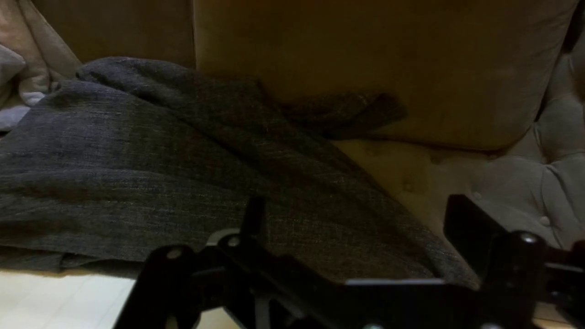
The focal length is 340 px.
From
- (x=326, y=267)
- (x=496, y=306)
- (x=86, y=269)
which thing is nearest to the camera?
(x=496, y=306)

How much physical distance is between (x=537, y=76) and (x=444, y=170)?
26.5 centimetres

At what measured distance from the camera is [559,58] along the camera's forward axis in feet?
2.308

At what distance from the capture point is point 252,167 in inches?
28.51

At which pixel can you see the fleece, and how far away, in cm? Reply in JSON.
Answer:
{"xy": [151, 150], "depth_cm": 70.2}

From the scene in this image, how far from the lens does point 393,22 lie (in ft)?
2.220

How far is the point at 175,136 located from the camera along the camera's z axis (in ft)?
2.367

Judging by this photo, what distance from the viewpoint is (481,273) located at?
133 mm

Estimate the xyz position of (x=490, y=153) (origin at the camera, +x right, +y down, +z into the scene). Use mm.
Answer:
(472, -31, 807)

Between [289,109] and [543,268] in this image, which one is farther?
[289,109]

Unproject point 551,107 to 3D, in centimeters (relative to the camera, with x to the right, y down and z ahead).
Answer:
(54.9, -12.5, 71.5)

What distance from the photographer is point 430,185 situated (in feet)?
2.475

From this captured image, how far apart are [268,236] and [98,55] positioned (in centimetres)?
63.0

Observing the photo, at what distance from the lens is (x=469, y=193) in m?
0.740

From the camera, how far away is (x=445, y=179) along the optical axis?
0.763 metres

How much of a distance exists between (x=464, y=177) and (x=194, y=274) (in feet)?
2.565

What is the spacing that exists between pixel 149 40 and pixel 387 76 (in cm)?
56.3
